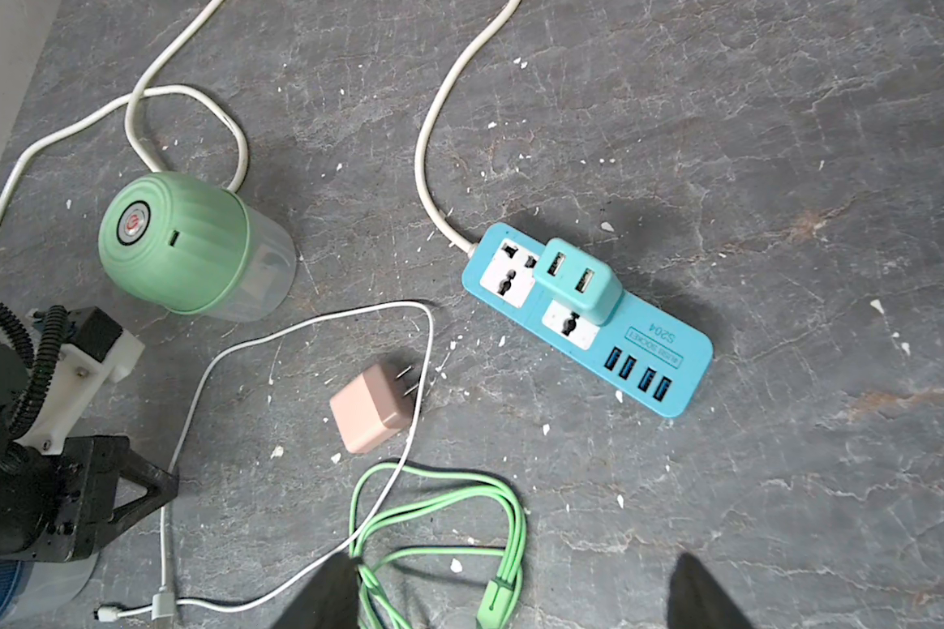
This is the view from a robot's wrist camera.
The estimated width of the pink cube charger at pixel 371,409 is 4.9 cm.
